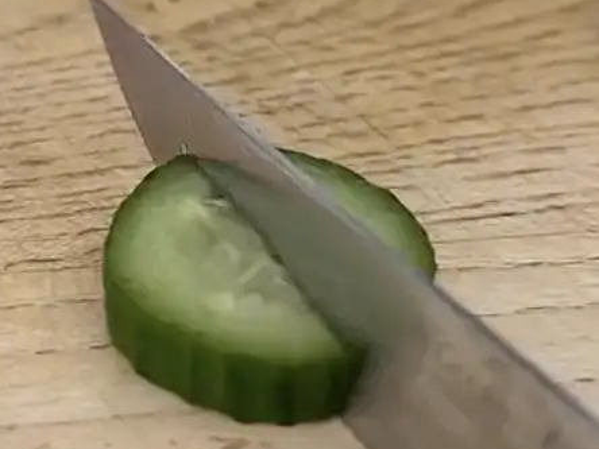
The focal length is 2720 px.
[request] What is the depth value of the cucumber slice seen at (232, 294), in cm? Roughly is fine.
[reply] 33
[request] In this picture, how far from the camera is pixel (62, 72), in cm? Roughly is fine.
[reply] 39
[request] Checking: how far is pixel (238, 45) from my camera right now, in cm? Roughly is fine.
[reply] 40
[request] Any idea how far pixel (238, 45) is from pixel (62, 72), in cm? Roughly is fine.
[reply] 3
